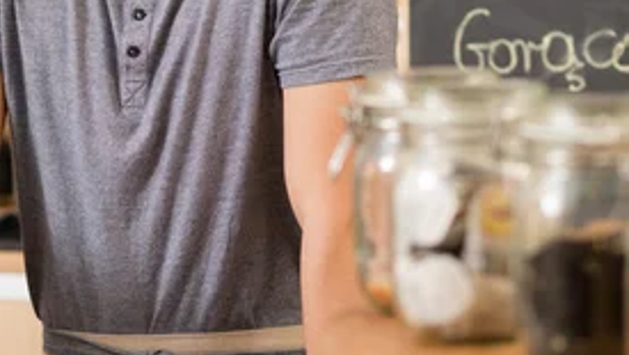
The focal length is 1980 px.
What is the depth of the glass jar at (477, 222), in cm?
126.5
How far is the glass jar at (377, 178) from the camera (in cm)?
134.7
